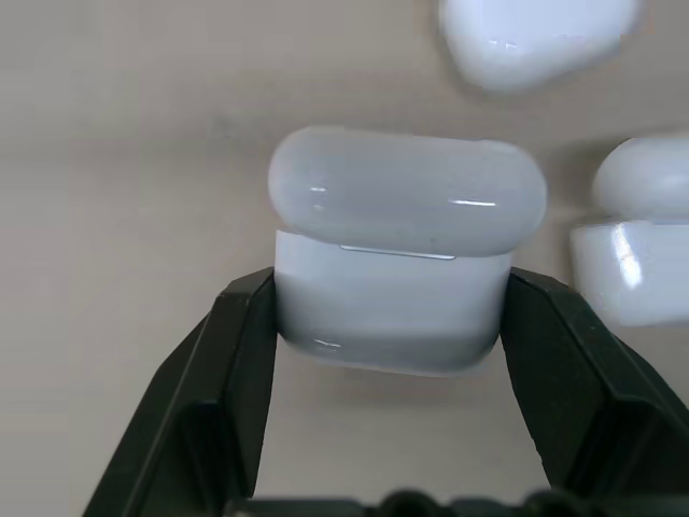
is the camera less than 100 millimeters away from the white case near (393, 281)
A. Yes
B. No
A
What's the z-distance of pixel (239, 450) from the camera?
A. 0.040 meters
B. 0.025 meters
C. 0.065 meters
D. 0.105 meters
C
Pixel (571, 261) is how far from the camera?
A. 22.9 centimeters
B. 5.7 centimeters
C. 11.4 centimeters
C
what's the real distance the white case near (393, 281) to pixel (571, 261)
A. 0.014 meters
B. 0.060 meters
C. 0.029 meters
B
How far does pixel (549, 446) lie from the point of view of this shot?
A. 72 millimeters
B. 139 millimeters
A
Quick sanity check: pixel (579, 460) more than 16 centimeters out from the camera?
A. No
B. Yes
A
